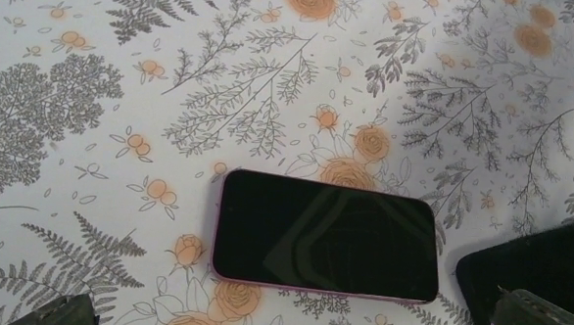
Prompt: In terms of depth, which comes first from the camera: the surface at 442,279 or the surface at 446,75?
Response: surface at 442,279

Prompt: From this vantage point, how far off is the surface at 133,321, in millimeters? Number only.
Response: 234

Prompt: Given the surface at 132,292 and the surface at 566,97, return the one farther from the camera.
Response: surface at 566,97

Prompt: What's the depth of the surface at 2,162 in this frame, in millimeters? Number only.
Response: 256

